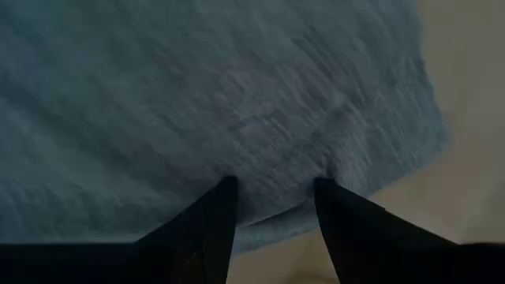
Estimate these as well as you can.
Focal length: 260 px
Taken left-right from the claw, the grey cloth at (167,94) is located 0.04 meters to the left.
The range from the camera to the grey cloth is 0.09 meters.
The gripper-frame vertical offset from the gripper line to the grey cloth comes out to 0.04 meters up.
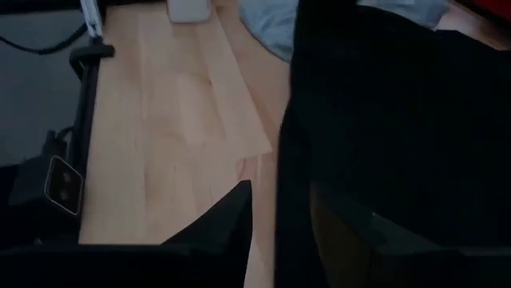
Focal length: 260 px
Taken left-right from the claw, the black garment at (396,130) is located 0.15 meters to the right.
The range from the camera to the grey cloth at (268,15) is 0.44 meters.
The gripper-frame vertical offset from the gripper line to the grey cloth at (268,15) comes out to 0.11 meters up.
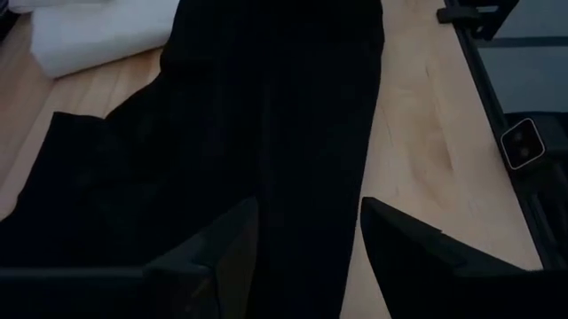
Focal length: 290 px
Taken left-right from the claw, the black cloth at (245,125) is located 0.06 meters to the left.
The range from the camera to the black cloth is 0.36 meters.
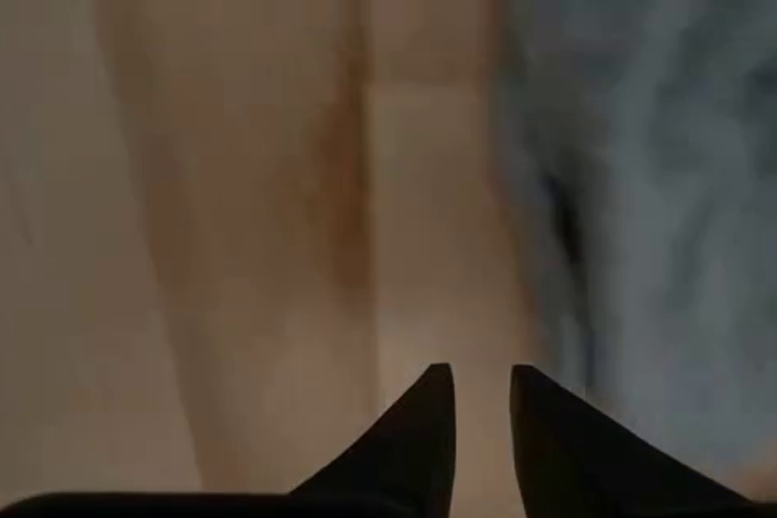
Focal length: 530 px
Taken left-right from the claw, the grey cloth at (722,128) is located 0.05 meters to the right.
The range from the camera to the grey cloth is 0.12 meters.
